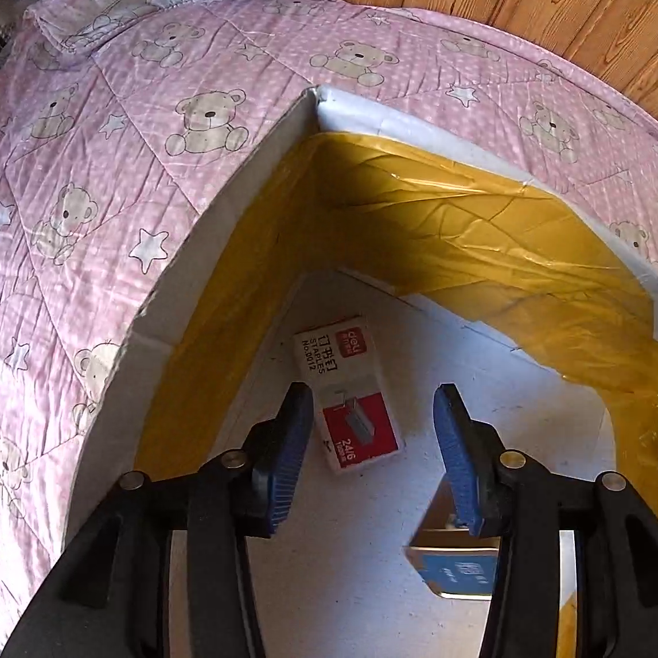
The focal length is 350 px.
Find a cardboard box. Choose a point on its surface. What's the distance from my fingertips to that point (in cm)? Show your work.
Where the fingertips would meet: pixel (371, 392), depth: about 13.1 cm
Cardboard box: pixel (338, 363), depth: about 16.4 cm
Forward = object depth - fingertip depth = 16.4 - 13.1 = 3.3 cm
Right of the fingertips: about -1.5 cm
Down from the fingertips: about -0.5 cm
Total distance = sqrt(forward^2 + right^2 + down^2) = sqrt(3.3^2 + (-1.5)^2 + (-0.5)^2) = 3.7 cm
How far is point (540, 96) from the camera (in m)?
0.271
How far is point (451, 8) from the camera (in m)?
0.267
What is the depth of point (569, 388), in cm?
19.5
